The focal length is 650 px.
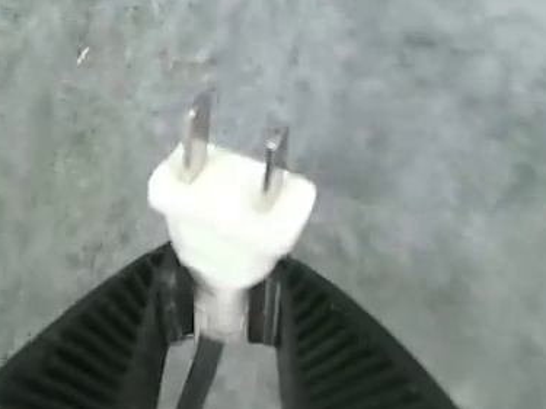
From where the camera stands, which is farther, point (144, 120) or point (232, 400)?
point (232, 400)

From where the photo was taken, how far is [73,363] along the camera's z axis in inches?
3.71

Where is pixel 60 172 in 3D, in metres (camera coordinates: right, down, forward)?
(-0.050, -0.007, 0.152)

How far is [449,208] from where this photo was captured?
0.155m

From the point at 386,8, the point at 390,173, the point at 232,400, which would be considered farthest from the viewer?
the point at 232,400

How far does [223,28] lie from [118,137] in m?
0.036

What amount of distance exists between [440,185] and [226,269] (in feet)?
0.198

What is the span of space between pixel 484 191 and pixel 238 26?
68mm

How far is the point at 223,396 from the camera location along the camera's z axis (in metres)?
0.188

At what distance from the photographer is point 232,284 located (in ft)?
0.388

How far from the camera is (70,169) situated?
0.152 m

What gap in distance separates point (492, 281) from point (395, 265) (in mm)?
25

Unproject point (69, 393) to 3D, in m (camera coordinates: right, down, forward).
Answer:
(-0.027, 0.025, 0.089)

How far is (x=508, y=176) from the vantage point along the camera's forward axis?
15.0 cm

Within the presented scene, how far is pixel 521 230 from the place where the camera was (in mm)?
158

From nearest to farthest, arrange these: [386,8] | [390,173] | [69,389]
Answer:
1. [69,389]
2. [386,8]
3. [390,173]

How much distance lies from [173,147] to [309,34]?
0.132 ft

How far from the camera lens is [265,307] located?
0.116m

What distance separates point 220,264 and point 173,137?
4.2 centimetres

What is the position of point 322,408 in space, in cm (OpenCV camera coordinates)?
(0.7, 2.7, 9.1)

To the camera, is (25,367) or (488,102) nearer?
(25,367)

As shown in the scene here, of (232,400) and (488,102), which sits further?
(232,400)

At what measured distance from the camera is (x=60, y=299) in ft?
0.565
